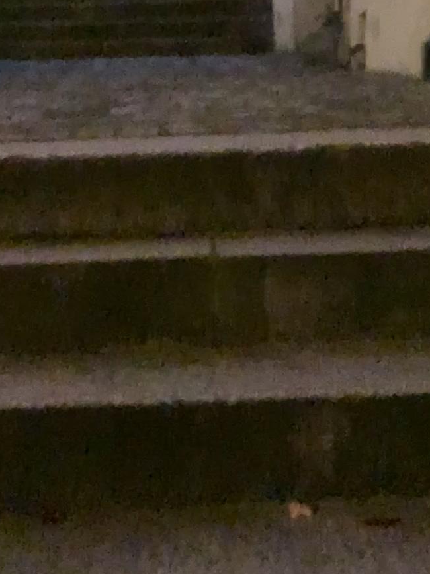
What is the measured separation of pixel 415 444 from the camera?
5.01 ft

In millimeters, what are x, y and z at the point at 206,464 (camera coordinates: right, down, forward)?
(-12, 254, 1528)

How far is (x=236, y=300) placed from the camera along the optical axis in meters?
1.80

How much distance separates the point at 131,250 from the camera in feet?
6.04

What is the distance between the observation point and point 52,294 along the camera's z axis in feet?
5.91

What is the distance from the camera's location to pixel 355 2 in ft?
15.9

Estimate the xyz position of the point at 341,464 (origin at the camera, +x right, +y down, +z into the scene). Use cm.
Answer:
(18, 25, 152)

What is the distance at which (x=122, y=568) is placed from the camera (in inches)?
51.6

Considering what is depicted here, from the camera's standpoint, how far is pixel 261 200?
2.07 metres

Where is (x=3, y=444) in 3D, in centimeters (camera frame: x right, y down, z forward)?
(-30, 22, 152)

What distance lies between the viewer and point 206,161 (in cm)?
211

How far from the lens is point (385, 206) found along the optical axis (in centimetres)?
207
